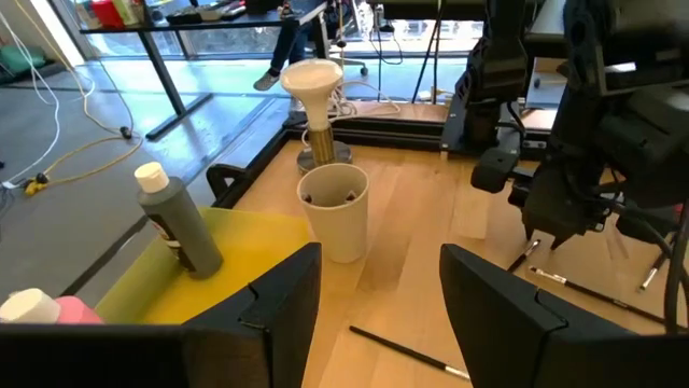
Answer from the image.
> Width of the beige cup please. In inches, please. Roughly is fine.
3 in
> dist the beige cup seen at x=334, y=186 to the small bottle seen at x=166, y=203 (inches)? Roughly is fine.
Estimated: 7 in.
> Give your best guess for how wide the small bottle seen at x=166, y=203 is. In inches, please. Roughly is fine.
Maybe 2 in.
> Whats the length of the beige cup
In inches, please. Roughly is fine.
close to 5 in
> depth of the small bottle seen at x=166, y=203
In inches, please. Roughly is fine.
Around 15 in.
